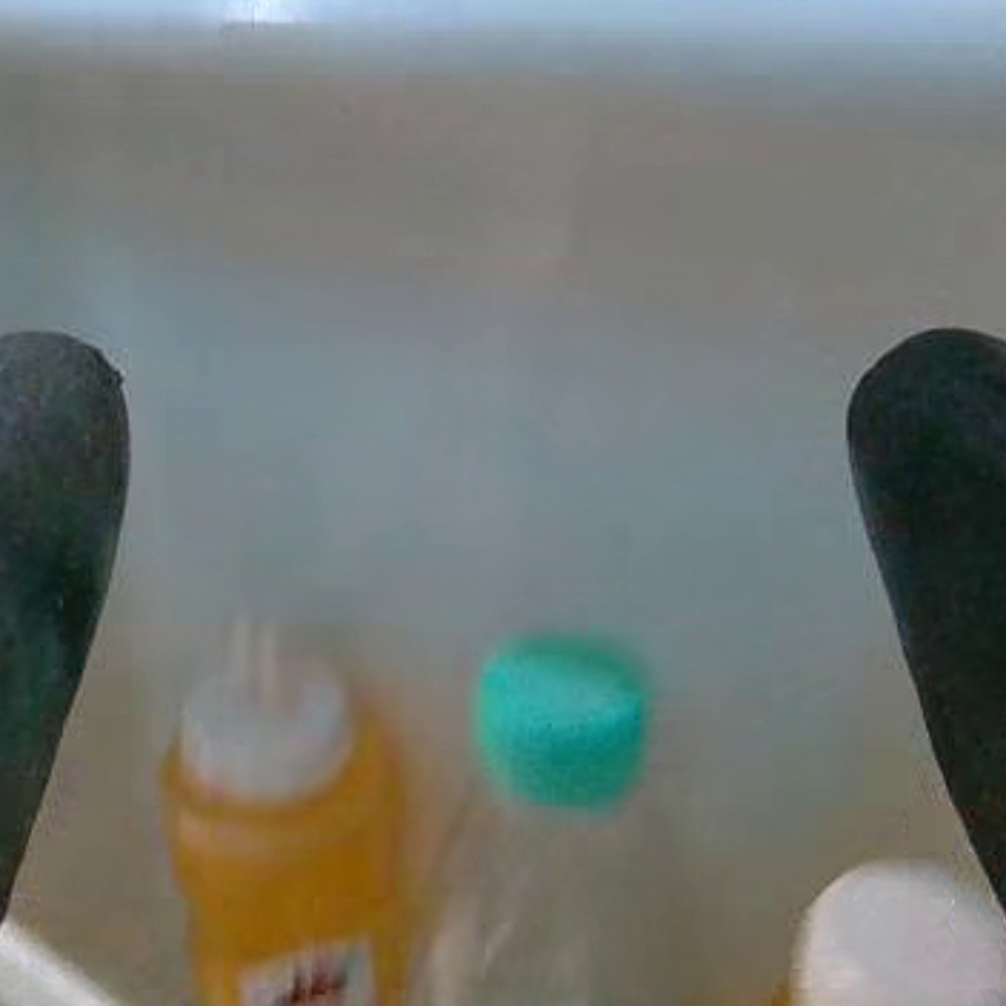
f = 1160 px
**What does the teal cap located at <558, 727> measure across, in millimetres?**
26 millimetres

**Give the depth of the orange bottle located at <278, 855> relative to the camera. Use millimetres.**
236 millimetres

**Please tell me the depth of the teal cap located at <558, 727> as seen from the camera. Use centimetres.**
17.1 centimetres

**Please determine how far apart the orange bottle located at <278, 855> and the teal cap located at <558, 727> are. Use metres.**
0.093 metres

